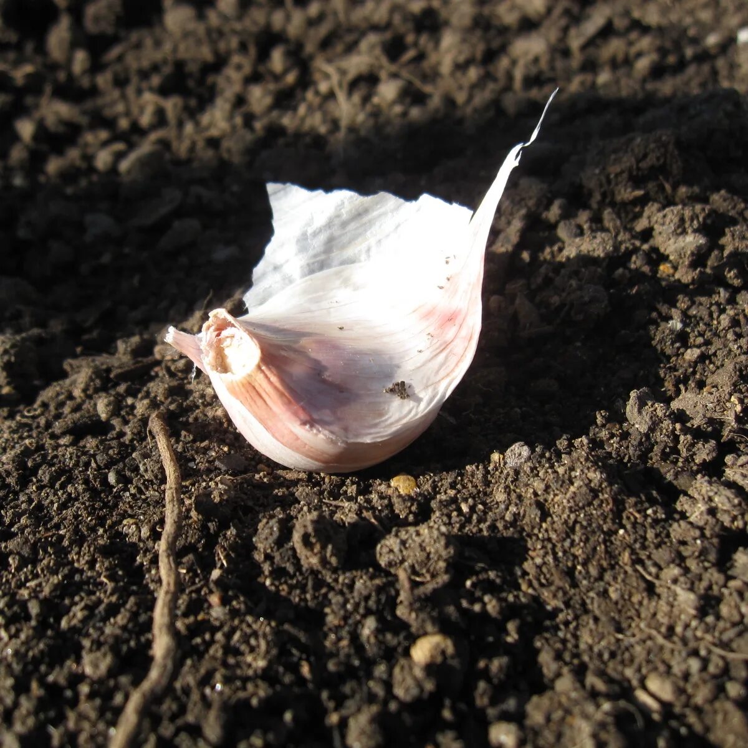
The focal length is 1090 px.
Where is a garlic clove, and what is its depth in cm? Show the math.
Position in the image: (351, 322)
Endpoints: (247, 439), (552, 98)
Apparent size = sqrt((552 - 247)^2 + (439 - 98)^2) = 457 px
True size ≈ 4.6 cm
Depth = focal length * true size / apparent size = 1090 * 4.6 / 457 = 11.0 cm
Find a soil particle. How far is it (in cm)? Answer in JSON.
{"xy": [417, 552], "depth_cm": 10.2}
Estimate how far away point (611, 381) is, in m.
0.120
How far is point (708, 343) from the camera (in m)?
0.122
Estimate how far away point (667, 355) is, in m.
0.122
